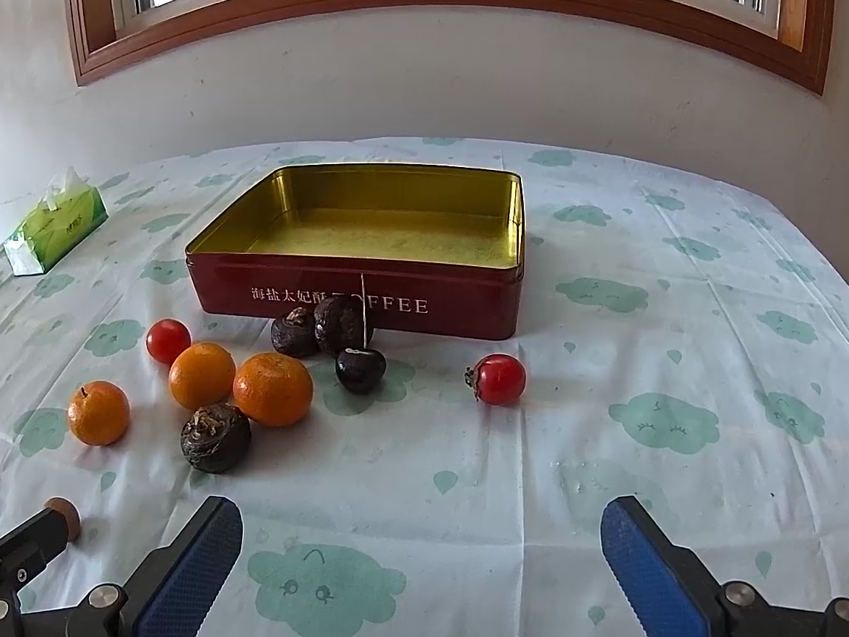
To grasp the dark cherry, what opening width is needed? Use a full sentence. Width-wise, the dark cherry comes in at 1.1 inches.
